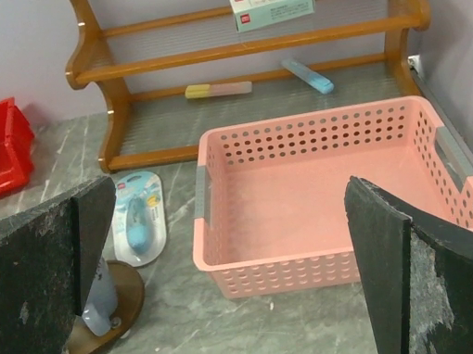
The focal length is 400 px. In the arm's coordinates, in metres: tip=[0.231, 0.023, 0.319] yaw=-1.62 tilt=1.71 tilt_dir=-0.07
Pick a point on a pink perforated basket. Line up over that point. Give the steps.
Pink perforated basket: at (278, 164)
Spot straight below the gripper: below the image
Error right in the image ≈ 0.000 m
Error up in the image ≈ 0.304 m
Image right, in the arm's axes = (cos(yaw), sin(yaw)) = (cos(-1.62), sin(-1.62)) = (-0.049, -0.999)
Image up, in the arm's axes = (-sin(yaw), cos(yaw)) = (0.999, -0.049)
Move = error right * image right + error up * image up = 0.000 * (-0.049, -0.999) + 0.304 * (0.999, -0.049) = (0.304, -0.015) m
New position = tip + move = (0.231, 0.023) + (0.304, -0.015) = (0.535, 0.008) m
Length of the move = sqrt(0.304^2 + (-0.015)^2) = 0.304 m
Lined up to begin with (within 0.02 m)? 0.304 >= 0.02, so no
